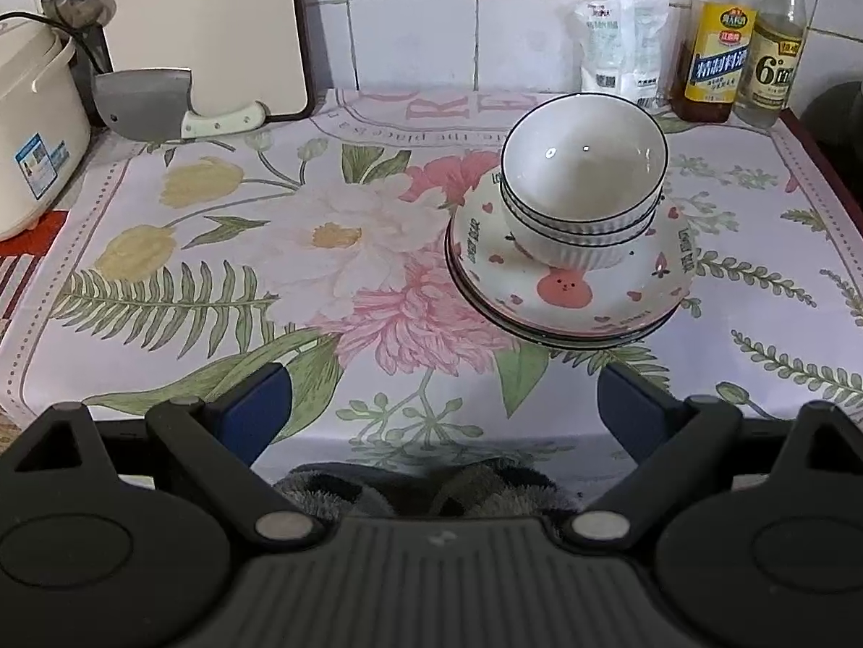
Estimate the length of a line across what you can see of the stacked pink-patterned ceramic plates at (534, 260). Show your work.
True span ~ 19.5 cm
Edge pixels: (445, 246), (690, 286)
Span in the image = sqrt((690 - 445)**2 + (286 - 246)**2) = 248 px
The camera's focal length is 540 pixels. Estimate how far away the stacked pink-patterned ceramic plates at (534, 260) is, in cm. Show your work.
Depth = focal length * true span / span in the image = 540 * 19.5 / 248 = 42.5 cm
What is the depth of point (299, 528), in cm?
5.9
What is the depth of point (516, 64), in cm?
65.4
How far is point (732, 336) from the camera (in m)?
0.405
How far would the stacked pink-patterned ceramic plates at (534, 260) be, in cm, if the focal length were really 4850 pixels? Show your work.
Depth = focal length * true span / span in the image = 4850 * 19.5 / 248 = 381.4 cm
